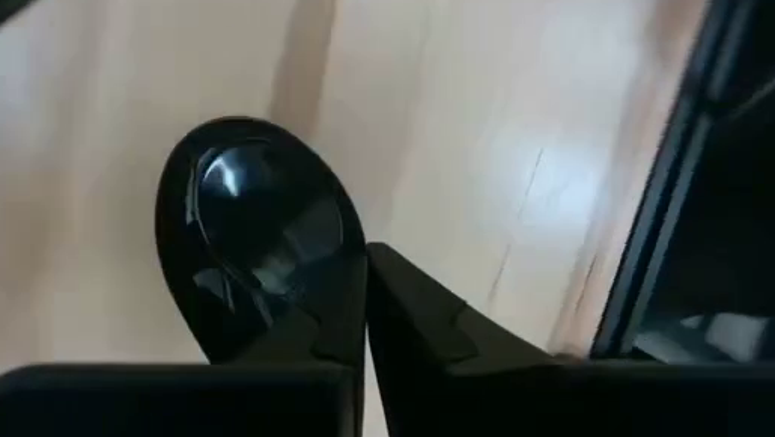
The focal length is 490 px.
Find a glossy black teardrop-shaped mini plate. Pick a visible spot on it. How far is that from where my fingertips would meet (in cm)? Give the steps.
Where the fingertips would meet: at (367, 267), depth ≈ 11.0 cm
Glossy black teardrop-shaped mini plate: at (256, 220), depth ≈ 11.1 cm
Ahead = object depth − fingertip depth = 11.1 − 11.0 = 0.1 cm
Right of the fingertips ≈ -2.5 cm
Down from the fingertips ≈ -1.0 cm
Distance = √(ahead² + right² + down²) = √(0.1² + (-2.5)² + (-1.0)²) = 2.7 cm
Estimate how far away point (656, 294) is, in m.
0.19
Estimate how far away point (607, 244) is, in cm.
17.8
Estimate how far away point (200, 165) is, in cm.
11.0
